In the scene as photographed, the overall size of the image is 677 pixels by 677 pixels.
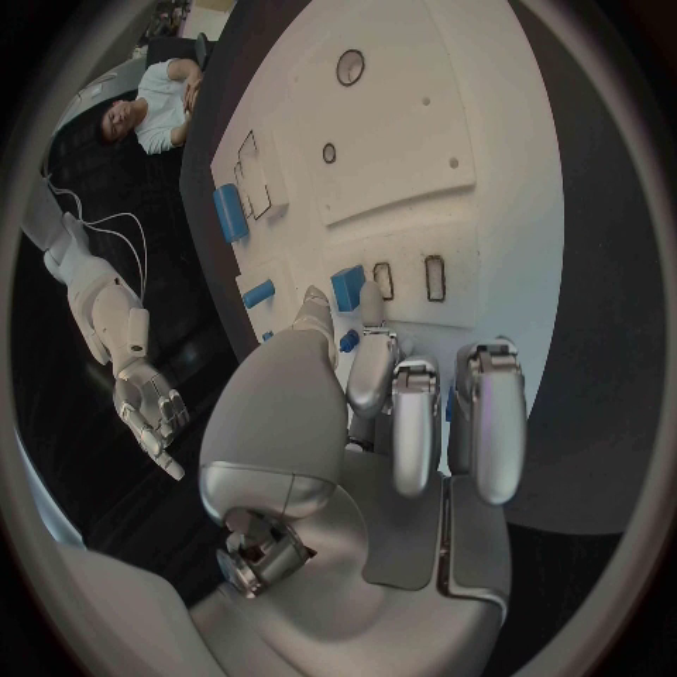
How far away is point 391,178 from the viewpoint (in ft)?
0.322

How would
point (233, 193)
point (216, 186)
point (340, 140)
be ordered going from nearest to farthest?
point (340, 140) < point (233, 193) < point (216, 186)

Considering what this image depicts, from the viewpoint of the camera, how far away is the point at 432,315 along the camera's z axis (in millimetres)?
120

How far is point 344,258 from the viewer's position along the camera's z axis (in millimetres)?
147

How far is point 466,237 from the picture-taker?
8.8 cm

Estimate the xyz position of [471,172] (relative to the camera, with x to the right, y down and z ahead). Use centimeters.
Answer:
(6.6, -6.8, 7.1)

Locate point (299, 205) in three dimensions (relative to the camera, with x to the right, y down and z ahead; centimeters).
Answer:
(-3.9, -9.9, 16.0)

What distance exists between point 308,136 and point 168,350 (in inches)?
37.26

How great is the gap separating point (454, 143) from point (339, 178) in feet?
0.257

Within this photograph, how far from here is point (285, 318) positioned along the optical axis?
232mm

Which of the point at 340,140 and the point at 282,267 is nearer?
the point at 340,140

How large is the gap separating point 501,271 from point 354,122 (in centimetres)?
11.6

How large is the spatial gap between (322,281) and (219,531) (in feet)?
2.424

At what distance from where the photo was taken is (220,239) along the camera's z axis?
1.018ft

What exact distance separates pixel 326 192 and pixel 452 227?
91 millimetres

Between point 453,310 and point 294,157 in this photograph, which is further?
point 294,157

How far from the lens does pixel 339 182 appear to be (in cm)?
12.0

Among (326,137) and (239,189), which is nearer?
(326,137)

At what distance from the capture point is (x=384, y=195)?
105 mm

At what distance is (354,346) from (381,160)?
12.6 centimetres

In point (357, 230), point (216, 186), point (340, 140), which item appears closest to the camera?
point (340, 140)

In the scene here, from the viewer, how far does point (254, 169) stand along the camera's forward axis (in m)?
0.153

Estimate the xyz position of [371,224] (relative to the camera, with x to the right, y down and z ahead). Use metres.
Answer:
(0.021, -0.065, 0.128)
